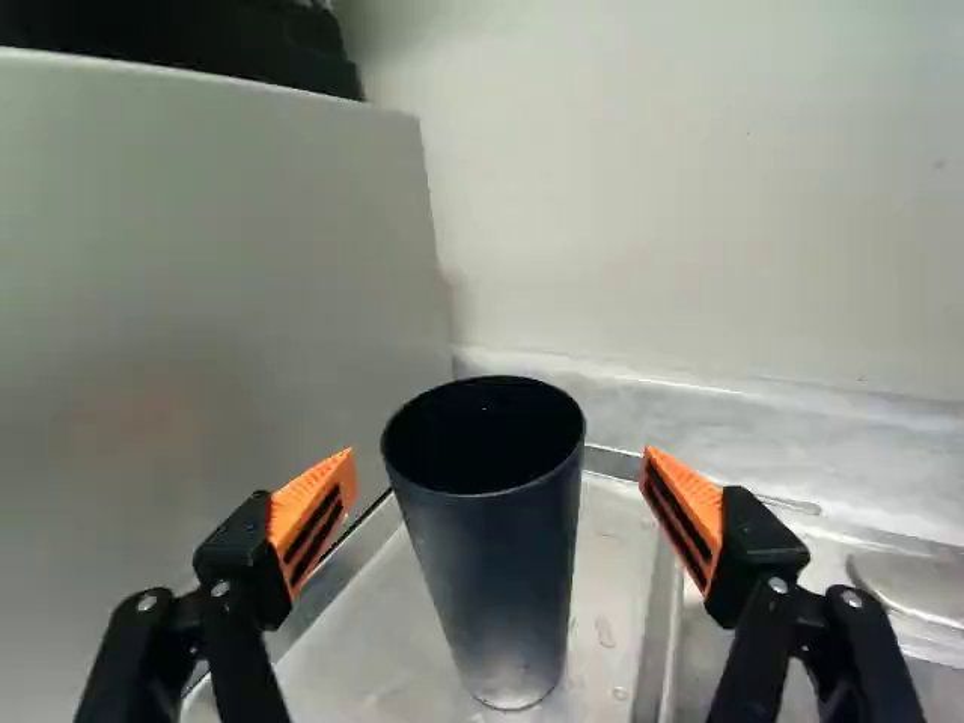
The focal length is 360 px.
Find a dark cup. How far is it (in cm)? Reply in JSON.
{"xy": [484, 452], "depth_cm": 20.5}
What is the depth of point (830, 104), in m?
0.23
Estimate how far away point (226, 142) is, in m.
0.17
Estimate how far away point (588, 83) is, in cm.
28.9
